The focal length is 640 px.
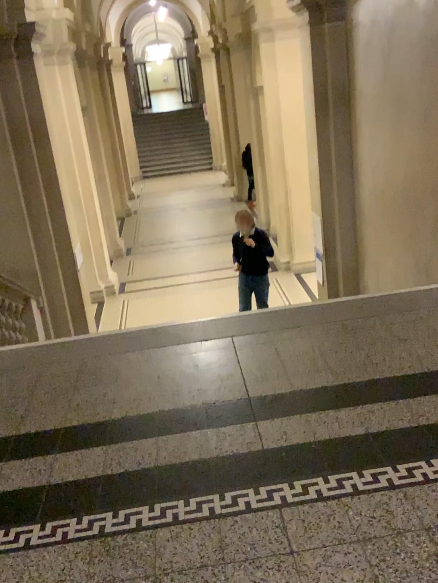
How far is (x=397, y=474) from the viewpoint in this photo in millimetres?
2146

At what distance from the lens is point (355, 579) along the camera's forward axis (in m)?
1.76

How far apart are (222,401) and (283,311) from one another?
984 millimetres

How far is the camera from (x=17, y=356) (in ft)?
11.4

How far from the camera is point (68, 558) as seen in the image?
199 cm

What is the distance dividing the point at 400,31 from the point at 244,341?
303 cm

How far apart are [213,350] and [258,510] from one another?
127 centimetres

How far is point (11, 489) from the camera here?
7.67 feet

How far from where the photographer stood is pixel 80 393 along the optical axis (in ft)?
9.97

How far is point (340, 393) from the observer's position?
8.95ft

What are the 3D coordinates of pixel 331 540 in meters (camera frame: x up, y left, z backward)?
(-0.74, -0.33, -1.91)

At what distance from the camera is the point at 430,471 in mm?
2139

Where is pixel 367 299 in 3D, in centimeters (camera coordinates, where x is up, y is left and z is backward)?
(-5, -86, -369)

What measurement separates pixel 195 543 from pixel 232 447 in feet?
1.70

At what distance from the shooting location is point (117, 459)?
8.02 ft

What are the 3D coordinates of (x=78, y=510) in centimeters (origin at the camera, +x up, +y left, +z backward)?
(-74, 48, -220)
